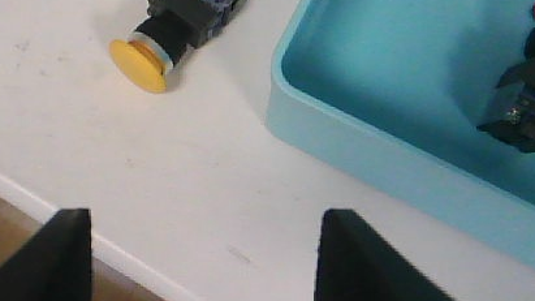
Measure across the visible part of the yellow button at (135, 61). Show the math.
Physical size ≈ 3.6 cm
Endpoints: (116, 41), (164, 90)
Apparent size = √((164 − 116)² + (90 − 41)²) = 69 px
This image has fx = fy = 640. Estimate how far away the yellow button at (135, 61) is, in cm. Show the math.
Depth = focal length × physical size / apparent size = 640 × 3.6 / 69 = 33.4 cm
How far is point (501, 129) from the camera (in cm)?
33.7
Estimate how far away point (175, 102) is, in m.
0.362
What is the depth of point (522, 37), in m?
0.375
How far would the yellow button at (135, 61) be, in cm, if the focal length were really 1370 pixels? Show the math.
Depth = focal length × physical size / apparent size = 1370 × 3.6 / 69 = 71.5 cm
